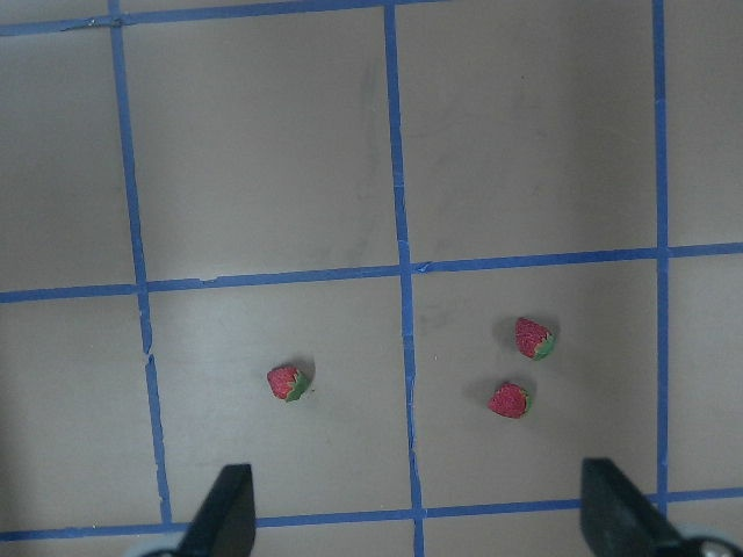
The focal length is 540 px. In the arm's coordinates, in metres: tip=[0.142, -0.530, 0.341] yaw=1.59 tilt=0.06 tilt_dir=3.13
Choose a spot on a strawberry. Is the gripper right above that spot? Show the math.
Strawberry: at (535, 341)
Going straight down, the gripper lands at: (390, 326)
Error right in the picture ~ 0.127 m
Error up in the picture ~ -0.012 m
Picture right, in the arm's axes = (cos(yaw), sin(yaw)) = (cos(1.59), sin(1.59)) = (-0.019, 1.000)
Picture up, in the arm's axes = (-sin(yaw), cos(yaw)) = (-1.000, -0.019)
Move = error right * picture right + error up * picture up = 0.127 * (-0.019, 1.000) + (-0.012) * (-1.000, -0.019) = (0.010, 0.127) m
New position = tip + move = (0.142, -0.530) + (0.010, 0.127) = (0.152, -0.403) m
Distance to move = sqrt(0.010**2 + 0.127**2) = 0.127 m
Lined up (within 0.02 m)? 0.127 >= 0.02, so no
